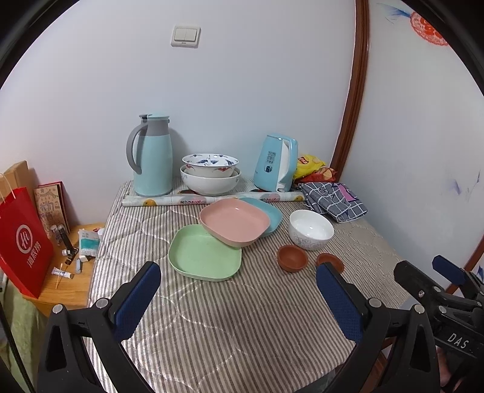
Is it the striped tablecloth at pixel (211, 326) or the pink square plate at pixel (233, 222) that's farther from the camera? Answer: pink square plate
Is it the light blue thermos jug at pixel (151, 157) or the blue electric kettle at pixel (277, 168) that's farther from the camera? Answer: blue electric kettle
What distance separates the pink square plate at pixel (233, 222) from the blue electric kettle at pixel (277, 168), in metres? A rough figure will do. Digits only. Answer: 0.29
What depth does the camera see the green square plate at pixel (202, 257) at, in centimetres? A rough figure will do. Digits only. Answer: 37
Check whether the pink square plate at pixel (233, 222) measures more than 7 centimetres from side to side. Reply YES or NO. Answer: YES.
